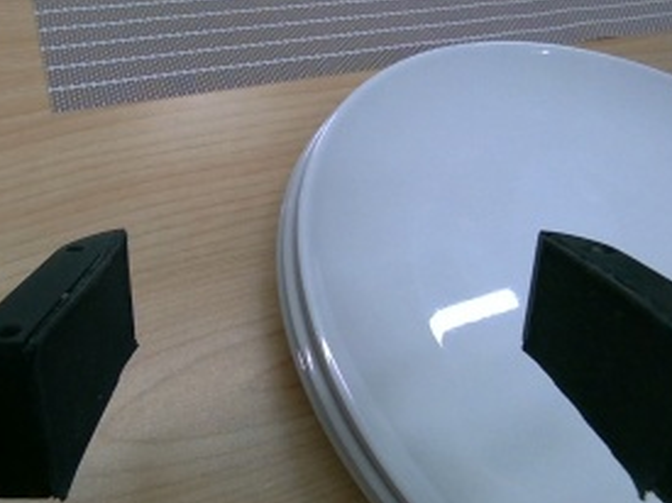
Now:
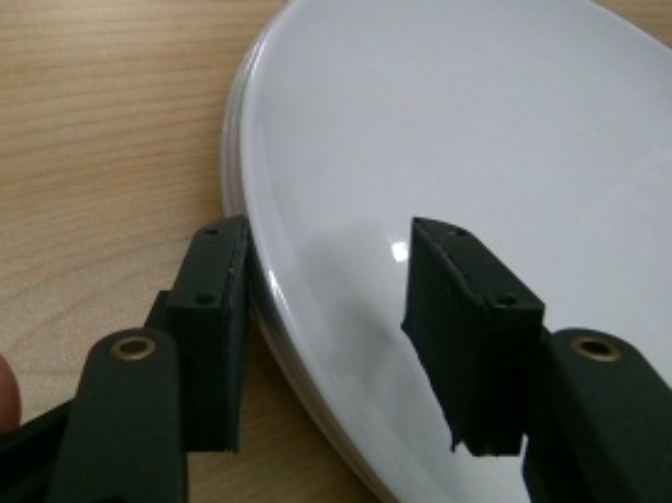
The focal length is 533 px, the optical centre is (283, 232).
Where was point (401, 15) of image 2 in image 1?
[440, 109]
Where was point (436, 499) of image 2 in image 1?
out of view
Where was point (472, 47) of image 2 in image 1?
[513, 129]
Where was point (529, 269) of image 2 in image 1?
hidden
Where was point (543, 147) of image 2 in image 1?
[593, 219]
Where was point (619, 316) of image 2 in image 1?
out of view
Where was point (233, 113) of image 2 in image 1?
[285, 214]
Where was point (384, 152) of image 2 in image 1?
[426, 237]
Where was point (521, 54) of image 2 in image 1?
[565, 130]
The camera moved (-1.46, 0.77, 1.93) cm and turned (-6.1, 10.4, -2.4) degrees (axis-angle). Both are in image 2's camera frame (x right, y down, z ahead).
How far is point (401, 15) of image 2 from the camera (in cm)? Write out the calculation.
Match in image 1: (440, 109)
Lens distortion: small
With the camera's turn undone = (440, 109) rotated by (6.1, -10.4, 2.4) degrees = (348, 58)
Disparity in x = 348 − 401 = -53 px
Pixels from centre = 348 − 283 = 65 px
Depth = (focal length × move right − pixels from centre × move ahead) / disparity = (533 × (-1.46) − 65 × 1.93) / (-53) = (-778.18 − 125.45) / (-53) = -903.63 / (-53) = 17.0 cm
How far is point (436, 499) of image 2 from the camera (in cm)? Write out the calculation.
Match in image 1: out of view, so can't triangulate
Depth by eye ≈ 8.7 cm
